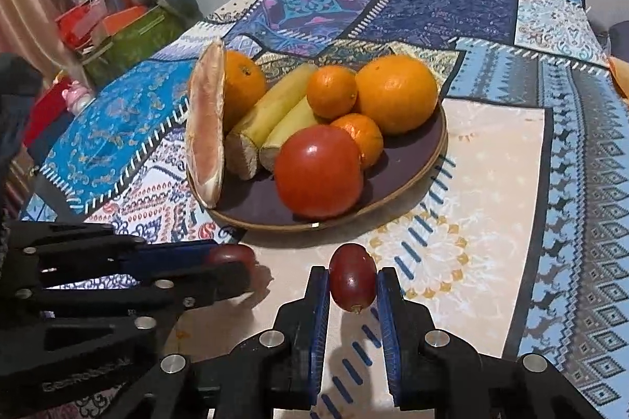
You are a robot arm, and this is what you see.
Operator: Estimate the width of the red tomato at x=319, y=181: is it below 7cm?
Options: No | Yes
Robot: Yes
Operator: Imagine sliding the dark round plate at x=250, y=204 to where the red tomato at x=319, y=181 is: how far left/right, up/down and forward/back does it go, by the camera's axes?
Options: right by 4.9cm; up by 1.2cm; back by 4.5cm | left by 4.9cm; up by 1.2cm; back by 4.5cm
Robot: right by 4.9cm; up by 1.2cm; back by 4.5cm
